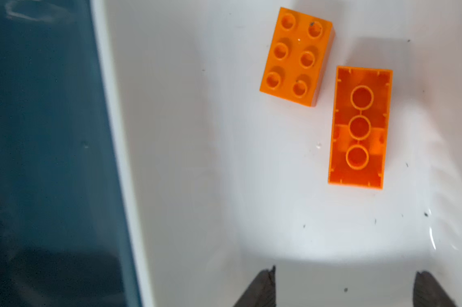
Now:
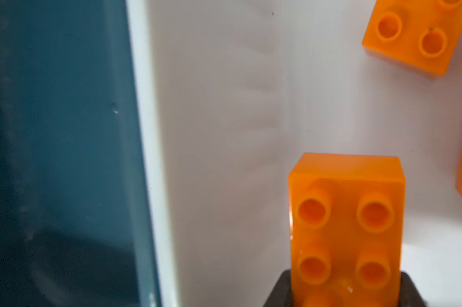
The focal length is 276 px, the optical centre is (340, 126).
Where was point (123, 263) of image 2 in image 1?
[96, 265]
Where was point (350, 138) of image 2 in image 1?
[262, 151]
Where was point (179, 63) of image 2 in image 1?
[136, 116]
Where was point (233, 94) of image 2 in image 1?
[174, 129]
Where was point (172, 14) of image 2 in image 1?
[131, 89]
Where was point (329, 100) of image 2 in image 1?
[246, 126]
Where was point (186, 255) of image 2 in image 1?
[147, 228]
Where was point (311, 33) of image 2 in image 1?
[230, 82]
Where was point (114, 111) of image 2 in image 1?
[84, 147]
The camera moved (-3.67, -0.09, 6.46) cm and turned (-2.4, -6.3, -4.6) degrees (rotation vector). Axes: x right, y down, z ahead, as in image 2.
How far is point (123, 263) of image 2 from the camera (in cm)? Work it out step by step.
In image 1: (96, 265)
Lens distortion: small, but non-square pixels can throw off triangulation
Depth ~ 15.8 cm
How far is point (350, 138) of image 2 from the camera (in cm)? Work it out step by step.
In image 1: (262, 151)
Lens distortion: small
Corrected for the turn = (262, 151) rotated by (2.4, 6.3, 4.6) degrees = (293, 134)
Disparity in x = 293 - 350 = -57 px
Pixels from centre = 293 - 340 = -47 px
Depth = (focal length * move right - pixels from centre * move ahead) / disparity = (276 * (-3.67) - (-47) * 6.46) / (-57) = (-1012.92 - (-303.62)) / (-57) = -709.3 / (-57) = 12.4 cm
